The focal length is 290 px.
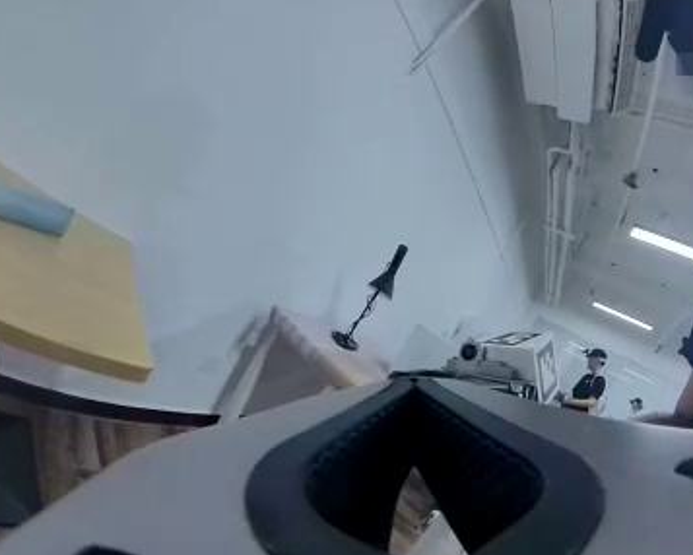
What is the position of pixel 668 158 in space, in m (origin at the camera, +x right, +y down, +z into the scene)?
(2.955, -1.027, 1.559)

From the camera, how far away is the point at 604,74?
1.062m

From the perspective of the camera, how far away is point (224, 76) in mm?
797

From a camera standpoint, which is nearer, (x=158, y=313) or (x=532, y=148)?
(x=158, y=313)

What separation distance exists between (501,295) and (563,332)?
10.679 feet

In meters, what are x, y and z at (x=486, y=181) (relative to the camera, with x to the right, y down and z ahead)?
(1.102, -0.759, 2.067)

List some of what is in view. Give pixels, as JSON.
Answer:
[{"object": "umbrella", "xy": [2, 204]}]

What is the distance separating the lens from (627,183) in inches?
60.22

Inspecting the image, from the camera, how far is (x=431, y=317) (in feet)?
8.006

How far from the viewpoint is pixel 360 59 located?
101.5 centimetres

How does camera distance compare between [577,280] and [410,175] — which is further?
[577,280]

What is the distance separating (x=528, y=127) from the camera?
2160mm

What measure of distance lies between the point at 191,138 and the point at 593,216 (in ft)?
15.324

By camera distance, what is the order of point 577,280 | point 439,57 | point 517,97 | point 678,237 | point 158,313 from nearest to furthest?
point 158,313 → point 439,57 → point 517,97 → point 678,237 → point 577,280

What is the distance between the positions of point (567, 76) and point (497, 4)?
26.20 inches

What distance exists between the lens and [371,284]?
1355 millimetres

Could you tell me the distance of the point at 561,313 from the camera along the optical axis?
213.14 inches

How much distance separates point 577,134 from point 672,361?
6.256 metres
